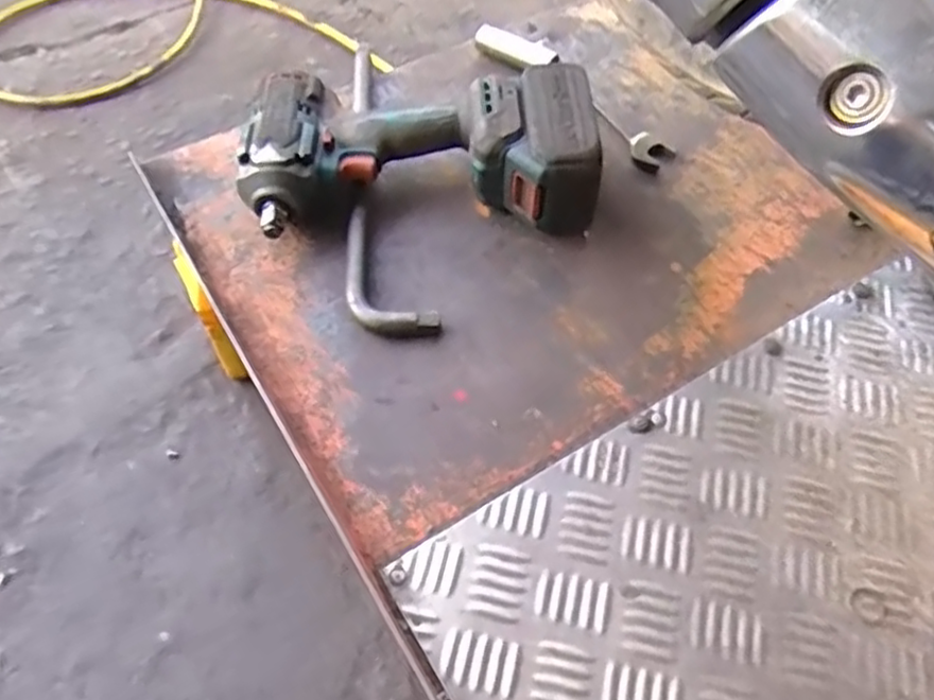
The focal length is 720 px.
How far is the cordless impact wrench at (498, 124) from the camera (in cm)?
53.7
